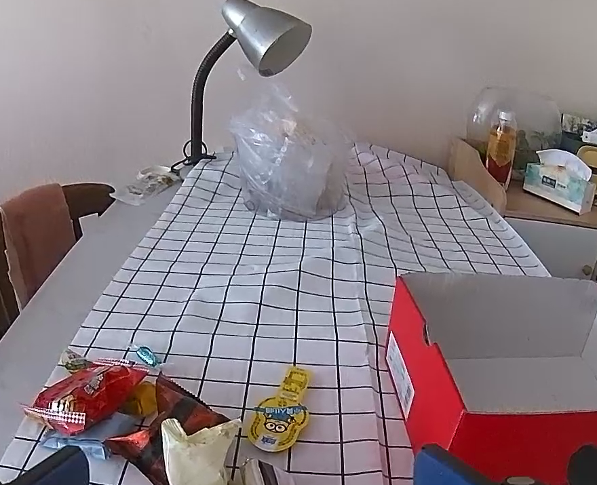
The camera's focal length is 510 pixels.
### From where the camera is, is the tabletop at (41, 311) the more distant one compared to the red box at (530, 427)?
Yes

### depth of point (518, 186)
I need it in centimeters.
117.5cm from the camera.

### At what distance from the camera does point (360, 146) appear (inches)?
Close to 49.6in.

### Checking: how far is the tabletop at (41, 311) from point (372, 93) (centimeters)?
Roughly 95.8cm in a straight line.

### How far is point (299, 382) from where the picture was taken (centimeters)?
50.7cm.

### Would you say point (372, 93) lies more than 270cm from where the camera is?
No

